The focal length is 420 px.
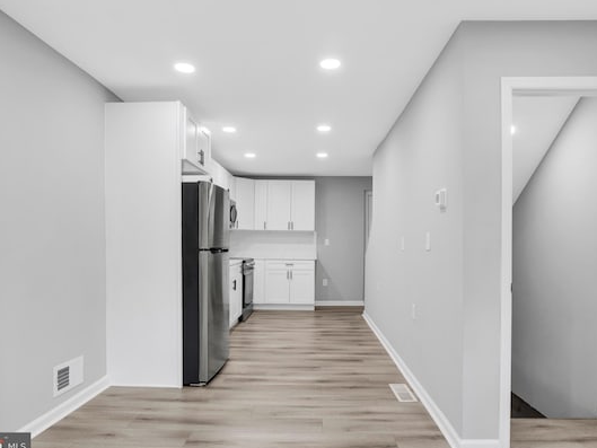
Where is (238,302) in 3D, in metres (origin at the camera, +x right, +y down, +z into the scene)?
(-0.86, 1.14, 6.17)

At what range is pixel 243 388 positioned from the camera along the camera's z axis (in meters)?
3.47

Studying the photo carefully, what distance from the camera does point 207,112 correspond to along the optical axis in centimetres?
416

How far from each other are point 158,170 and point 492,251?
102 inches

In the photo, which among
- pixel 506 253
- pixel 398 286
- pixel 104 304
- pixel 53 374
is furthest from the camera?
pixel 398 286

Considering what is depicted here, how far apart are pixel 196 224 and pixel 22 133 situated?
1.38 metres

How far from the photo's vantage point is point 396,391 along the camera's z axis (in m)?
3.36

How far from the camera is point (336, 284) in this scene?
8028mm

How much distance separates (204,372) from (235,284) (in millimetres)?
2443

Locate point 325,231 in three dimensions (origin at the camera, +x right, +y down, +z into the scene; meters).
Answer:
(0.52, 0.15, 8.06)

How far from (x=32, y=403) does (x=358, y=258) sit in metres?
6.06

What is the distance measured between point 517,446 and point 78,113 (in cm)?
362

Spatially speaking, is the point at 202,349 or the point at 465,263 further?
the point at 202,349

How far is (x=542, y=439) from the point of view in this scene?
2476 mm

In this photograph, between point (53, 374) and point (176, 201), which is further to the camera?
point (176, 201)

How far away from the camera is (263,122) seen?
4470mm

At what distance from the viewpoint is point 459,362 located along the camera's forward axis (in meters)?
2.35

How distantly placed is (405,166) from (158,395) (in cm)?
284

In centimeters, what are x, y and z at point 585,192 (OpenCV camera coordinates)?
(211, -23, 304)

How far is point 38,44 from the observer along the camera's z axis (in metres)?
2.71

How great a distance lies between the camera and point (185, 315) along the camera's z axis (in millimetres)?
3584

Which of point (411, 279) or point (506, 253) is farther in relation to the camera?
point (411, 279)

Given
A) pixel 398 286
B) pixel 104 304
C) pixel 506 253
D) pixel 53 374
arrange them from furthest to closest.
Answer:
1. pixel 398 286
2. pixel 104 304
3. pixel 53 374
4. pixel 506 253
